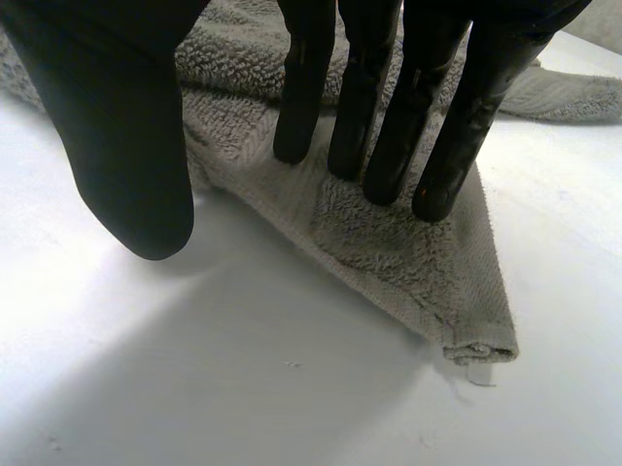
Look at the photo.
Query: Not the pixel distance, the real one: how far is the spot at (598,22) from the spot at (559,48), in cm?
Result: Around 9.6 centimeters, point to point.
Query: what is distance of the spot at (559,48) to the camera
Measure in cm.
Result: About 50.5 centimeters from the camera.
Query: How far away from the viewer does the spot at (598,22) sit, in cm?
Result: 53.7 centimeters from the camera.
Query: The spot at (565,34): more than 30 centimeters from the lens or not?
Result: Yes
